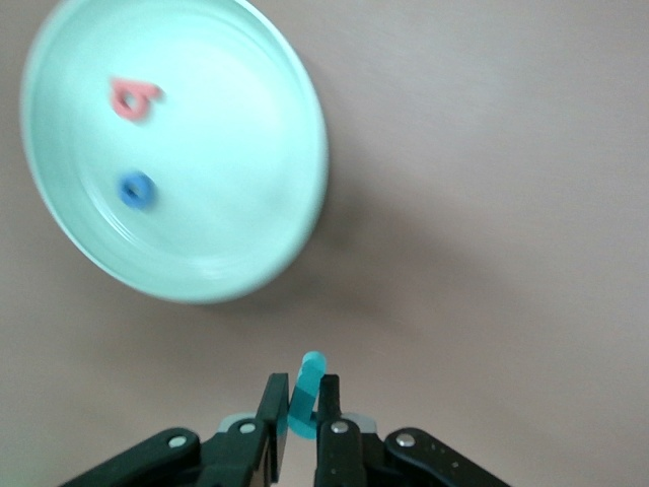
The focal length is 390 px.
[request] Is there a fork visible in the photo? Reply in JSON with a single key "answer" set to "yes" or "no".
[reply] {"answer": "no"}
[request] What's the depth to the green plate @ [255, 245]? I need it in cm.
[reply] About 26.9 centimeters.
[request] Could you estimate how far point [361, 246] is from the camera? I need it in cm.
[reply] About 26.8 centimeters.
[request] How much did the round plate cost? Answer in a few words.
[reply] Can't tell from the photo.
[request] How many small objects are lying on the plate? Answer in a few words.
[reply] Two objects.
